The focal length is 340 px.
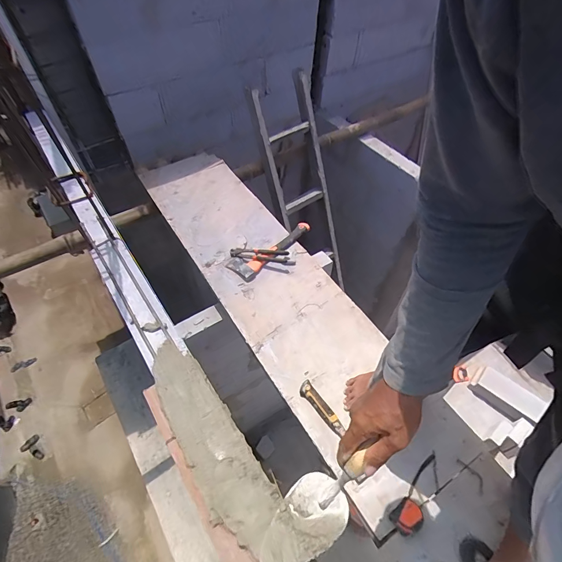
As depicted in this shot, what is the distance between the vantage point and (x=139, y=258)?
2135mm

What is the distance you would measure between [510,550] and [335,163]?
1815mm

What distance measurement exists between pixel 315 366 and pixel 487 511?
0.55 m

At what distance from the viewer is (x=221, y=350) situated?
4.780 ft

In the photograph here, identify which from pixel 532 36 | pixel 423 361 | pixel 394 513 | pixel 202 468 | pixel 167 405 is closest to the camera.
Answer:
pixel 532 36

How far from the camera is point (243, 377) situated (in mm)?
1839

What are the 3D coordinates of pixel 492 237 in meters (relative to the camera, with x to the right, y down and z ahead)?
(0.193, -0.040, 0.312)

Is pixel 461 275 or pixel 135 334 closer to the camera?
pixel 461 275

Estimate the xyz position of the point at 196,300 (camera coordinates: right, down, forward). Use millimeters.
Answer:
(-604, 138, 2449)

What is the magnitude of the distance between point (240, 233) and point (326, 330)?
20.34 inches

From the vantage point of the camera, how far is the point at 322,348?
1.09m

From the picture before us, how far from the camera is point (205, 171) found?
5.258 ft

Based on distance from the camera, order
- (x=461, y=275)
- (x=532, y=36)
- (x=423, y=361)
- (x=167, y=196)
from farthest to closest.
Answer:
1. (x=167, y=196)
2. (x=423, y=361)
3. (x=461, y=275)
4. (x=532, y=36)

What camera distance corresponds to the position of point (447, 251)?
0.33 metres

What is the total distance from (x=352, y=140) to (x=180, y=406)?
72.48 inches

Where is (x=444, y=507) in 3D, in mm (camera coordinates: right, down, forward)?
(403, 560, 847)

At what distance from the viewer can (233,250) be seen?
4.257 ft

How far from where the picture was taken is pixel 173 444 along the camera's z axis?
553mm

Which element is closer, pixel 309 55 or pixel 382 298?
pixel 309 55

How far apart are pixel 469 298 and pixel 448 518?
771mm

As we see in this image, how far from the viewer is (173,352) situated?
639 millimetres

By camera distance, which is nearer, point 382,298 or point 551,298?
point 551,298

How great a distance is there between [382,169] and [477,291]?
1953mm
